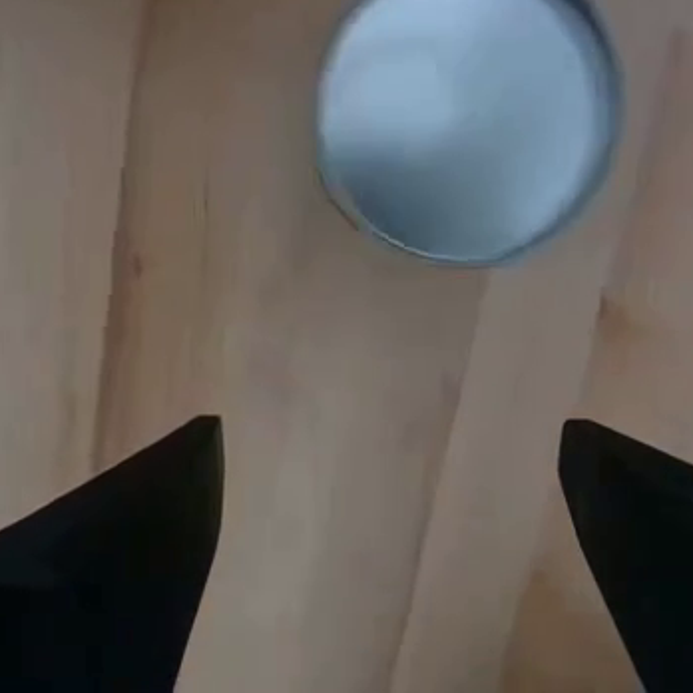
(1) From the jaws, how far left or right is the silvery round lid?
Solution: right: 1.7 cm
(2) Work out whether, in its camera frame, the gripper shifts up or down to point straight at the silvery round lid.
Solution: up
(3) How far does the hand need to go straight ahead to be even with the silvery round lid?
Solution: 5.5 cm
